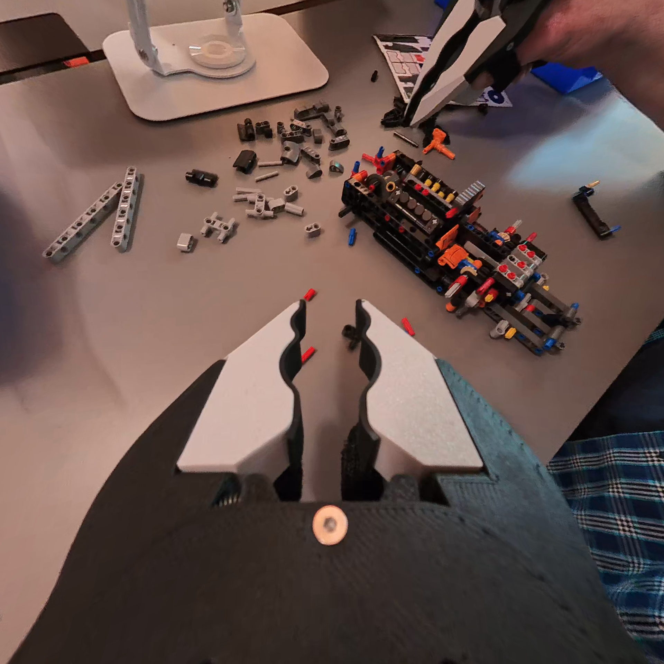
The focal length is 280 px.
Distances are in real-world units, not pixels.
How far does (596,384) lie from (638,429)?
0.123 ft

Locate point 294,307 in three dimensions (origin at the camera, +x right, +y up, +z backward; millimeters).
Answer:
(-17, 11, -123)

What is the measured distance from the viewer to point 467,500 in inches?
2.21

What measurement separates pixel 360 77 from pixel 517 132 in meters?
0.203

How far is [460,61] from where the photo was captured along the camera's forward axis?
0.264 m

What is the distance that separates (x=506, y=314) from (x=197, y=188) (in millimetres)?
293

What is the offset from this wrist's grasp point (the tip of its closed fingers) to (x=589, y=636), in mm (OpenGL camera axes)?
(37, -59, 112)

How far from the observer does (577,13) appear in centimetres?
23.8

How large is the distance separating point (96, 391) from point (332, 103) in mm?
369

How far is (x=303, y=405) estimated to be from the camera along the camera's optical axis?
7.70 inches

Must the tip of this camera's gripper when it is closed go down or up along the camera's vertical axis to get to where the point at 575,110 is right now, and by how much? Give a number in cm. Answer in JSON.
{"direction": "up", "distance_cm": 27.4}

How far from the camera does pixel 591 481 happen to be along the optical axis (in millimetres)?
201

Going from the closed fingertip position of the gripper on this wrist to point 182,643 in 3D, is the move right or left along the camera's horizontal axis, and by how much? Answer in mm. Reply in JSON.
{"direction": "left", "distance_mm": 20}

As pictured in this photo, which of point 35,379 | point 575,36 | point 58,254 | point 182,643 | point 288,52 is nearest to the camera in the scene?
point 182,643

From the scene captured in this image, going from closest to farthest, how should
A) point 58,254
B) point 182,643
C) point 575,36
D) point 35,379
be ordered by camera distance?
point 182,643, point 35,379, point 58,254, point 575,36

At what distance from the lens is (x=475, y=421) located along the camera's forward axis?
2.85 inches

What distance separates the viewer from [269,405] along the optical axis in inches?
3.04

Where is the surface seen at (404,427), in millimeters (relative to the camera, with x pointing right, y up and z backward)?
(18, -24, -71)

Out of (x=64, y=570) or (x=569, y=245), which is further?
(x=569, y=245)

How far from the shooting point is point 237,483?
0.063m

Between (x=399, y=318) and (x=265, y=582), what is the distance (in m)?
0.203

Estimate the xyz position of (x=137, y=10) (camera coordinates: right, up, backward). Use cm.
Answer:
(-17.4, 28.8, -24.9)

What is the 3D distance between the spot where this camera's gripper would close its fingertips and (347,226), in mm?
136

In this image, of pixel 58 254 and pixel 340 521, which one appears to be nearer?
pixel 340 521

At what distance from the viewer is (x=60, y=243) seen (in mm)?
218

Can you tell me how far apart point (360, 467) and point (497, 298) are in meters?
0.171

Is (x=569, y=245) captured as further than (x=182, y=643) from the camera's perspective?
Yes
